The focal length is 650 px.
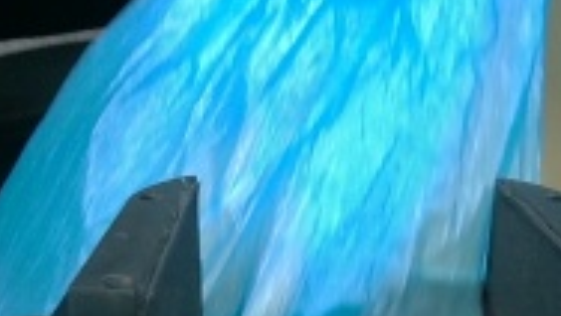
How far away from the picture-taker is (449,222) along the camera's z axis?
4.30 inches

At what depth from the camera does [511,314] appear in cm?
9.4

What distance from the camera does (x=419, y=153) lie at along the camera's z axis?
123 mm

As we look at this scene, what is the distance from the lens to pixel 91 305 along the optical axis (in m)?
0.071

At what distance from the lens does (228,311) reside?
106 mm

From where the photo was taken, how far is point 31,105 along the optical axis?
1.659 ft

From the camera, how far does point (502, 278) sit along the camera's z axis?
0.321ft

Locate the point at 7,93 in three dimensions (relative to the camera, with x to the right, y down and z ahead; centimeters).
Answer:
(-21.6, -5.0, 51.6)

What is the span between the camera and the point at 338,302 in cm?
12.4

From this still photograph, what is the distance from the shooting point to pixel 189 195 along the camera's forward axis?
9.6 cm
